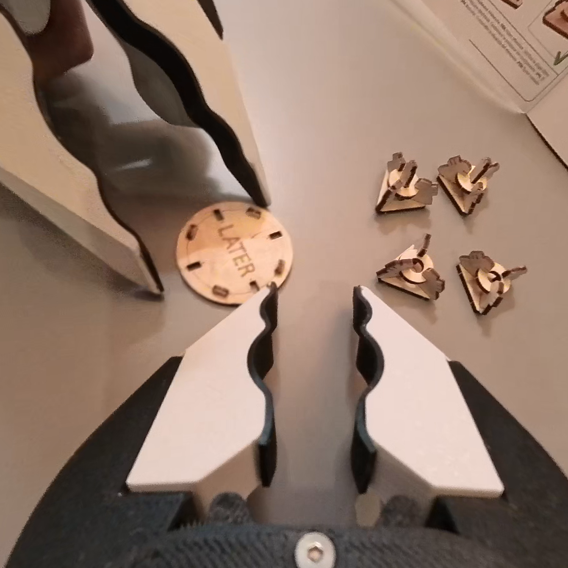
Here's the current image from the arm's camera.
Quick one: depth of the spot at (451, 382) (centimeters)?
7.9 cm
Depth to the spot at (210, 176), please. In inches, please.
7.2 in
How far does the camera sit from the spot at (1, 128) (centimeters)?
11.0 cm
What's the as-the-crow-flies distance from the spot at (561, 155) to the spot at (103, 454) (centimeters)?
27.7 cm
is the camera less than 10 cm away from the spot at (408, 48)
no
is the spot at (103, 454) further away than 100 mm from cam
no
